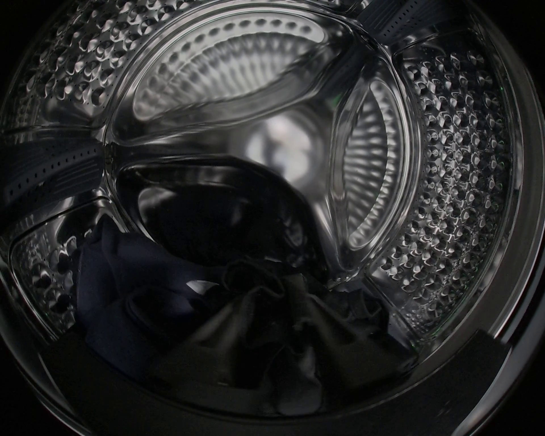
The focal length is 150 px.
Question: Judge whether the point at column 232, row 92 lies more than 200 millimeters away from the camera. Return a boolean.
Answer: false

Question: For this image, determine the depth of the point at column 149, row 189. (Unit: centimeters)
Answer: 16.2 centimeters

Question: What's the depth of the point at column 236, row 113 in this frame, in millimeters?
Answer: 124 millimeters

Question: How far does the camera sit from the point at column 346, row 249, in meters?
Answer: 0.231 meters

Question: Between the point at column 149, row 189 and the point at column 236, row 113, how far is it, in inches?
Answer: 5.9 inches

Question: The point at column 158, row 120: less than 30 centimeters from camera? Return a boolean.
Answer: true

